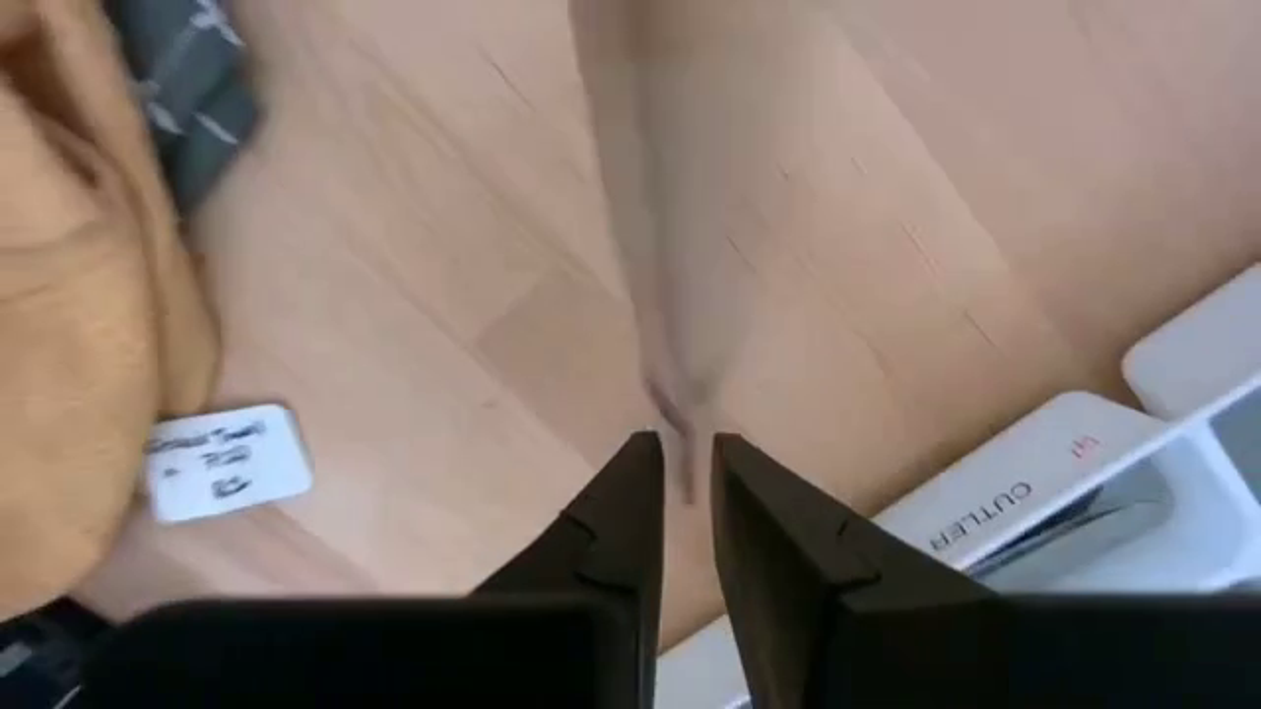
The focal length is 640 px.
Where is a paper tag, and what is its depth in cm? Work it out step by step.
Location: (225, 463)
Endpoints: (145, 475), (303, 449)
Span in pixels = sqrt((303 - 145)^2 + (475 - 449)^2) = 160 px
Physical span: about 5.2 cm
Depth = focal length * physical span / span in pixels = 640 * 5.2 / 160 = 20.8 cm
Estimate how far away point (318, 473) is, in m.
0.221
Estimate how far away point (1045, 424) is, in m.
0.195
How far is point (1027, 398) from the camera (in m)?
0.209
